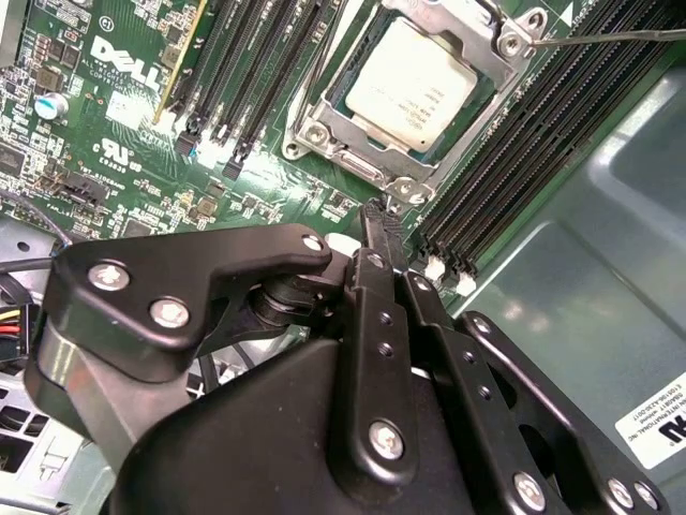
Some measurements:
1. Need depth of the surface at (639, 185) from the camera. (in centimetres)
17.3 centimetres
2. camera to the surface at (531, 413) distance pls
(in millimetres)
101 millimetres
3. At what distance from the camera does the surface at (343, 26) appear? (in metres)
0.160 metres
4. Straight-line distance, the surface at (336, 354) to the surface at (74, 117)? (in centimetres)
15.9 centimetres
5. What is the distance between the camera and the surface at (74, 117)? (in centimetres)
17.3 centimetres
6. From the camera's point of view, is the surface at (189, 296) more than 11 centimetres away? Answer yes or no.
No
